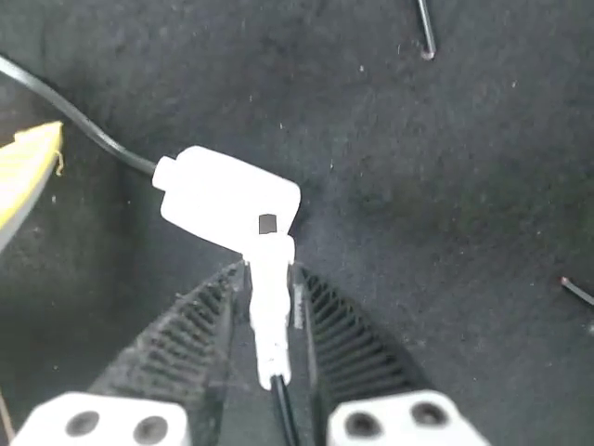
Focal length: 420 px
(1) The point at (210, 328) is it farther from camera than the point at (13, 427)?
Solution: no
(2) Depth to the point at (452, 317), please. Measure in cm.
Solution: It's 19.1 centimeters away.
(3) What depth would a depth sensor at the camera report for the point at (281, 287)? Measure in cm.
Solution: 12.4 centimeters or so.
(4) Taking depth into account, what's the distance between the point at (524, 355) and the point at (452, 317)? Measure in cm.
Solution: approx 4.0 centimeters
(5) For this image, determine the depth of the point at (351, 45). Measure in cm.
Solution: Estimated at 15.8 centimeters.
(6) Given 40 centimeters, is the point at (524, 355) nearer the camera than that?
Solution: yes
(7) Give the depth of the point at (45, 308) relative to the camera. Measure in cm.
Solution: Roughly 20.1 centimeters from the viewpoint.
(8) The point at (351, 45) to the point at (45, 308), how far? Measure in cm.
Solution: Best guess: 18.1 centimeters.
